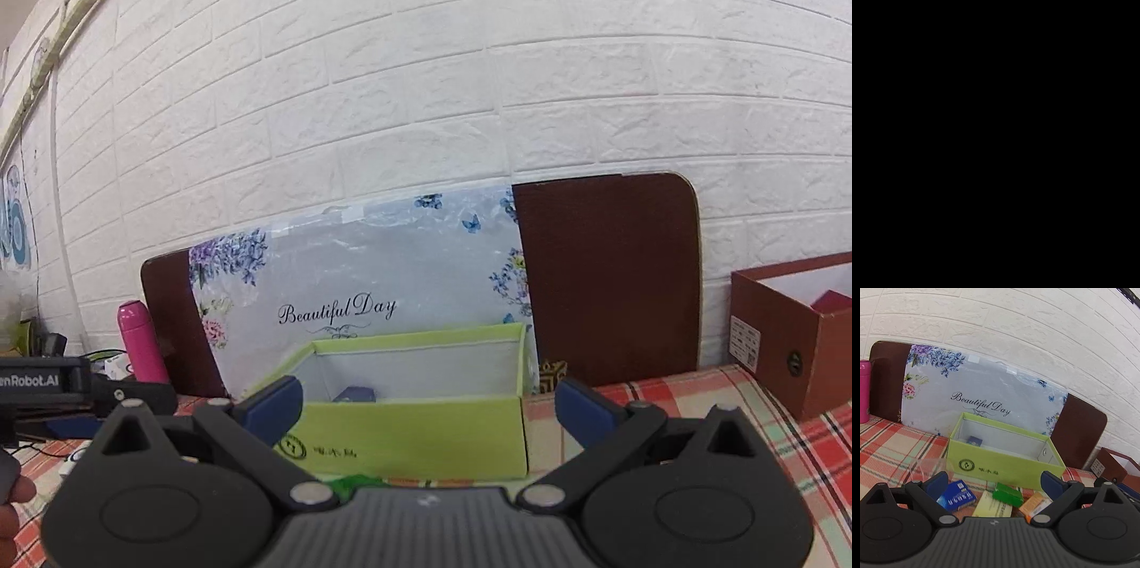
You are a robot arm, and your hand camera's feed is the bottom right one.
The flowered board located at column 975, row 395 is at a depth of 43.5 centimetres.
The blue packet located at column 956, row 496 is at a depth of 27.5 centimetres.
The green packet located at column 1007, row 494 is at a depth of 28.9 centimetres.
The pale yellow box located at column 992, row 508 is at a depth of 27.5 centimetres.
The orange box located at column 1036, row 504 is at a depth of 30.5 centimetres.
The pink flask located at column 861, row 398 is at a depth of 34.2 centimetres.
